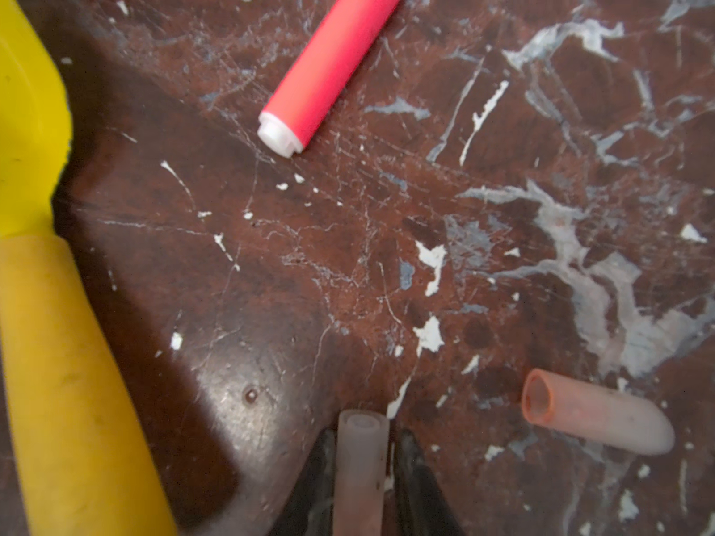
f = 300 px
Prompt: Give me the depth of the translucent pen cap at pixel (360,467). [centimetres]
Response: I'd estimate 8.5 centimeters.

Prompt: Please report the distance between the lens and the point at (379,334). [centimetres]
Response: 9.9 centimeters from the camera.

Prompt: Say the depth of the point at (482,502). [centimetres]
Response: About 9.6 centimeters.

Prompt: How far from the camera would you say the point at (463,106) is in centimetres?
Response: Depth: 10.3 centimeters.

